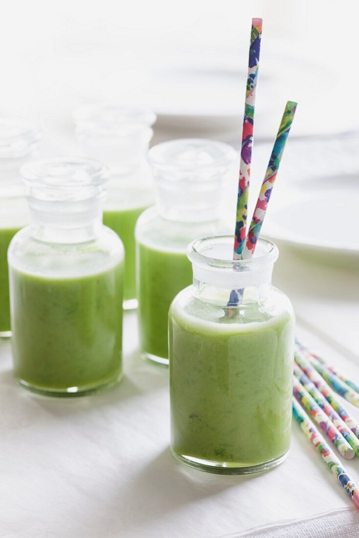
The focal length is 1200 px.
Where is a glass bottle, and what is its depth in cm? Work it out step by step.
Pixel: (231, 361)
Edges: (231, 235), (231, 473)
Span in the image = 473 - 235 = 238 px
Real span ~ 12.3 cm
Distance from the camera = focal length * real span / span in the image = 1200 * 12.3 / 238 = 62.0 cm
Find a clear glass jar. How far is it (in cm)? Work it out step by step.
Pixel: (66, 282)
Edges: (64, 158), (68, 395)
Span in the image = sqrt((68 - 64)**2 + (395 - 158)**2) = 237 px
Real span ~ 14.0 cm
Distance from the camera = focal length * real span / span in the image = 1200 * 14.0 / 237 = 70.9 cm
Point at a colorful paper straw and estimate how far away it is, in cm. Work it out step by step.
Pixel: (247, 140)
Edges: (237, 259), (257, 19)
Span in the image = sqrt((257 - 237)**2 + (259 - 19)**2) = 241 px
Real span ~ 12.0 cm
Distance from the camera = focal length * real span / span in the image = 1200 * 12.0 / 241 = 59.8 cm
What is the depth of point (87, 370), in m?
0.71
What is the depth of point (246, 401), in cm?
61.6
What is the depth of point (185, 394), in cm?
62.6
